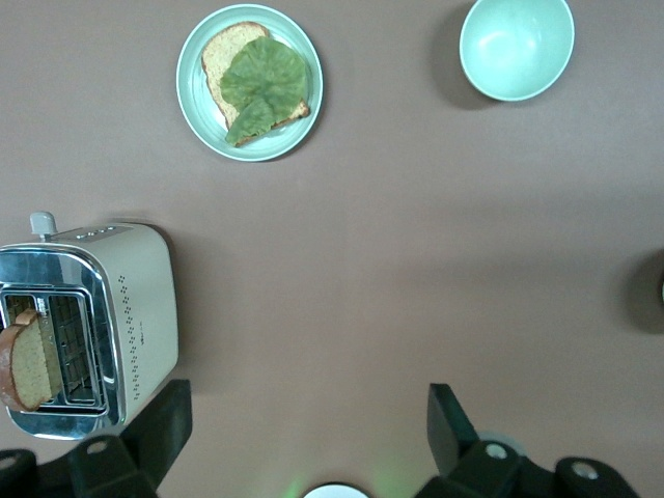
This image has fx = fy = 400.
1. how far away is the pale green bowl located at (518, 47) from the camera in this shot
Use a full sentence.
From where the picture was taken, the pale green bowl located at (518, 47) is about 0.518 m away.
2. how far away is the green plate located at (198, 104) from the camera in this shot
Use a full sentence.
From where the picture was taken, the green plate located at (198, 104) is about 0.553 m away.
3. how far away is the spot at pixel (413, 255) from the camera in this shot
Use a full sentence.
From where the picture was taken, the spot at pixel (413, 255) is about 0.600 m away.
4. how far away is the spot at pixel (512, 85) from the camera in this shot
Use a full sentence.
From where the picture was taken, the spot at pixel (512, 85) is about 0.523 m away.
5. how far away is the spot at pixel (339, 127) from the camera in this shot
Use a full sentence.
From where the picture was taken, the spot at pixel (339, 127) is about 0.564 m away.
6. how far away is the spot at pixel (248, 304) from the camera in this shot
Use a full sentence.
From where the picture was taken, the spot at pixel (248, 304) is about 0.632 m away.
